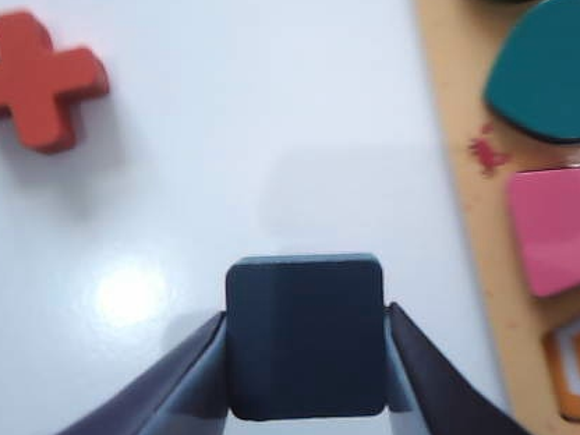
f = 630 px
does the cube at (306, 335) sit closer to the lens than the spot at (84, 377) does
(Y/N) Y
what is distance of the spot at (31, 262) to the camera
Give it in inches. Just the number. 8
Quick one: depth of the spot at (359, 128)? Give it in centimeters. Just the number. 19
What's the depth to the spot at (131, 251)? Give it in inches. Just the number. 8
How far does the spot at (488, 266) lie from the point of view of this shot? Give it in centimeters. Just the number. 18
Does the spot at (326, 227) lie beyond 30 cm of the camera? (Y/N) N
